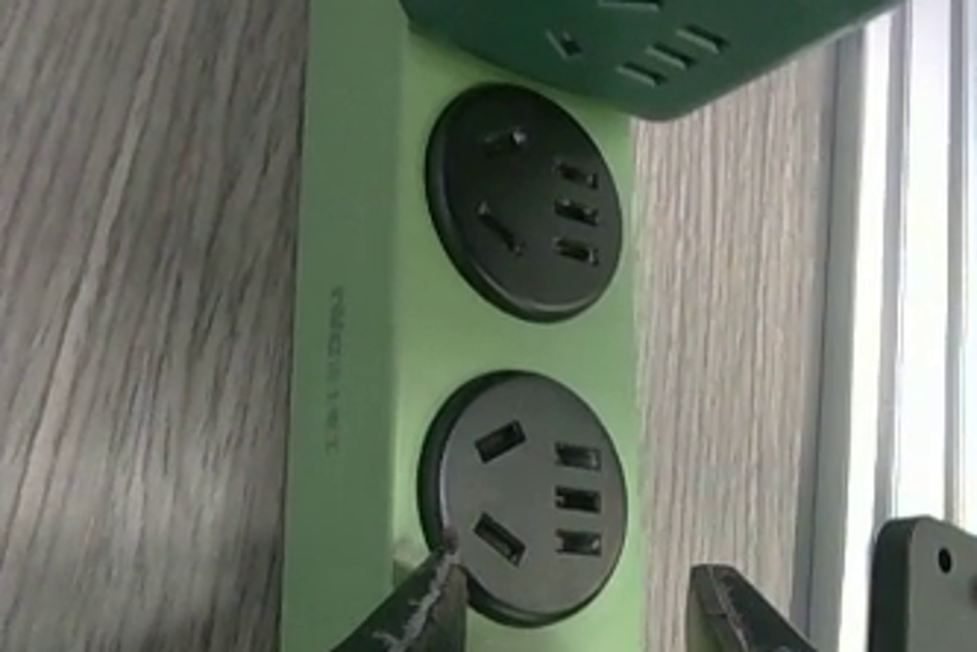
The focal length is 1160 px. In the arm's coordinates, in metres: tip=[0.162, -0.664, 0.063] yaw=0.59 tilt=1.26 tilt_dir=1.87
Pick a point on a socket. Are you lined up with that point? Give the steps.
Socket: pixel (520, 468)
Spot straight below the gripper: (517, 584)
Gap right in the picture ≈ 0.000 m
Gap up in the picture ≈ 0.016 m
Picture right, in the arm's axes = (cos(yaw), sin(yaw)) = (cos(0.59), sin(0.59)) = (0.831, 0.556)
Picture up, in the arm's axes = (-sin(yaw), cos(yaw)) = (-0.556, 0.831)
Move = gap right · picture right + gap up · picture up = 0.000 · (0.831, 0.556) + 0.016 · (-0.556, 0.831) = (-0.009, 0.013) m
New position = tip + move = (0.162, -0.664) + (-0.009, 0.013) = (0.153, -0.651) m
Length of the move = √((-0.009)² + 0.013²) = 0.016 m
Lined up (within 0.02 m)? 0.016 < 0.02, so yes
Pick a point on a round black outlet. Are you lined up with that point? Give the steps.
Round black outlet: pixel (520, 189)
Spot straight below the gripper: (517, 584)
Gap right in the picture ≈ -0.003 m
Gap up in the picture ≈ 0.057 m
Picture right, in the arm's axes = (cos(yaw), sin(yaw)) = (cos(0.59), sin(0.59)) = (0.831, 0.556)
Picture up, in the arm's axes = (-sin(yaw), cos(yaw)) = (-0.556, 0.831)
Move = gap right · picture right + gap up · picture up = -0.003 · (0.831, 0.556) + 0.057 · (-0.556, 0.831) = (-0.034, 0.046) m
New position = tip + move = (0.162, -0.664) + (-0.034, 0.046) = (0.128, -0.618) m
Length of the move = √((-0.034)² + 0.046²) = 0.057 m
Lined up (within 0.02 m)? 0.057 ≥ 0.02, so no
